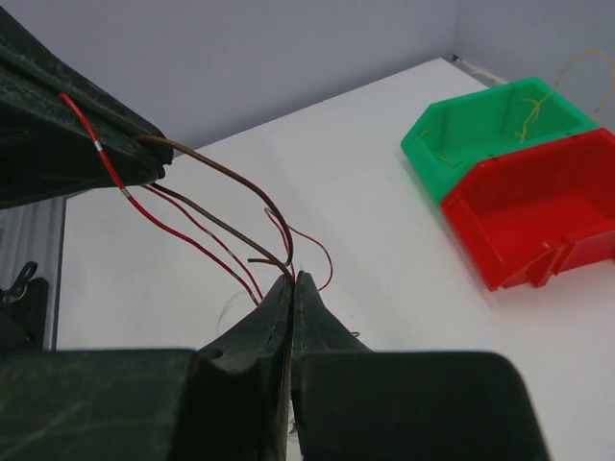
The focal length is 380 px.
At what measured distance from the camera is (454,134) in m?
0.502

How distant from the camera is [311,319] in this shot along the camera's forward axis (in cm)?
9.6

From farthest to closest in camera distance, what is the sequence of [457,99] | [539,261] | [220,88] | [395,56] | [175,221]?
[395,56] > [220,88] > [175,221] > [457,99] > [539,261]

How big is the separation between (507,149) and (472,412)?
429mm

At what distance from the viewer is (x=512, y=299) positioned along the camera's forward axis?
373 mm

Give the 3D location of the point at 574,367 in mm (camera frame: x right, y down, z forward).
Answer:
(229, 116, 324)

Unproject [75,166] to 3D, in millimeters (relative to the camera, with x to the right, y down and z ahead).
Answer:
(-80, -23, 129)

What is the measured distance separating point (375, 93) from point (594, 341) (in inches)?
19.03

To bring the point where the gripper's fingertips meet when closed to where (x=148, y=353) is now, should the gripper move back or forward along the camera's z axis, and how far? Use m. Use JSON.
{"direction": "back", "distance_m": 0.115}

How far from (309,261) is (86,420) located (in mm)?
415

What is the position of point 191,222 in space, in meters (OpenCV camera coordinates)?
(-0.162, -0.015, 0.521)

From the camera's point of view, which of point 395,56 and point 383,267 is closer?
point 383,267

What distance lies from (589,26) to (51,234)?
780 millimetres

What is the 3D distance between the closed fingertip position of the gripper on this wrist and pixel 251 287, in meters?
0.296

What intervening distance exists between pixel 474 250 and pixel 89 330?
1.427ft

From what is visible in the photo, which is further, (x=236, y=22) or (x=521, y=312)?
(x=236, y=22)

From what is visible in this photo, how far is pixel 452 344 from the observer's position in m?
0.354

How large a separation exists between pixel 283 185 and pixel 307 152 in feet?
0.250

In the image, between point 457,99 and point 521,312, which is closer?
point 521,312

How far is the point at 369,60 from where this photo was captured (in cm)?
67.0

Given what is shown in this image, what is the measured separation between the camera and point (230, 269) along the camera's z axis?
17.86 inches

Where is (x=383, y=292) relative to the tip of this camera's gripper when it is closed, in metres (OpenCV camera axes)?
(0.084, 0.044, 0.253)

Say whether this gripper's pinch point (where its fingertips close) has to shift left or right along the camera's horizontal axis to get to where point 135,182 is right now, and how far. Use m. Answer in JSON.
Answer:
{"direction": "left", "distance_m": 0.054}

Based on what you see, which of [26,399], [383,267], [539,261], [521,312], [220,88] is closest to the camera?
[26,399]

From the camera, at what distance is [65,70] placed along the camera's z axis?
0.117 m

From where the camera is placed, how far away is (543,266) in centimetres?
34.3

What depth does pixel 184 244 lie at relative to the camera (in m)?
0.496
